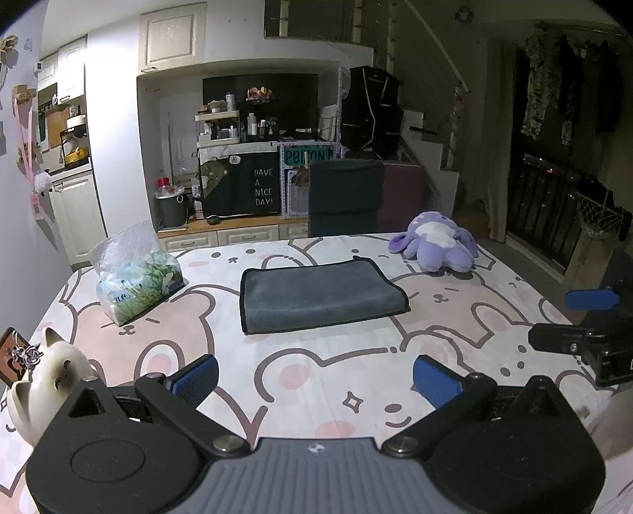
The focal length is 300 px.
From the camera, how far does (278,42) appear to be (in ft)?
4.775

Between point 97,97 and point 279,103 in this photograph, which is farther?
point 279,103

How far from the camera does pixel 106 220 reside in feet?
6.124

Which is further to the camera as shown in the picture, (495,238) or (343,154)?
(495,238)

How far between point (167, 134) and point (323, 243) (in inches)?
83.50

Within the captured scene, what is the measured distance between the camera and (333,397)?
382mm

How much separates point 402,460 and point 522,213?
3.336m

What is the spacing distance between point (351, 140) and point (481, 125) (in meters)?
1.657

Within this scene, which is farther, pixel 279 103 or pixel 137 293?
pixel 279 103

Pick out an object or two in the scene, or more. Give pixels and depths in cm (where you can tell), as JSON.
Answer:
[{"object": "white cat figurine", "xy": [47, 375]}, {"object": "dark grey towel", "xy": [320, 294], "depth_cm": 55.9}, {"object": "tissue pack", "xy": [134, 280], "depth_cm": 47.9}, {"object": "dark chair", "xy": [344, 198], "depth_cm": 137.6}, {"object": "bunny-print cloth", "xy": [317, 379], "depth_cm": 40.7}, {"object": "purple plush toy", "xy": [438, 245], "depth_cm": 64.1}]

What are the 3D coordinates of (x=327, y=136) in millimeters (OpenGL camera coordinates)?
(95, 1155, -2028)

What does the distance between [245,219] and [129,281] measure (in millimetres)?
1867

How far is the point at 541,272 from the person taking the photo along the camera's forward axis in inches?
86.32

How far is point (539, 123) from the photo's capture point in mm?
1429

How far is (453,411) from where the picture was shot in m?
0.072

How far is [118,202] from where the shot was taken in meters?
1.822

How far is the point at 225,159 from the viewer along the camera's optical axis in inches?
77.75

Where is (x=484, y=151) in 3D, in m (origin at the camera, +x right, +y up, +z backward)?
(1.819, 1.479, -2.558)
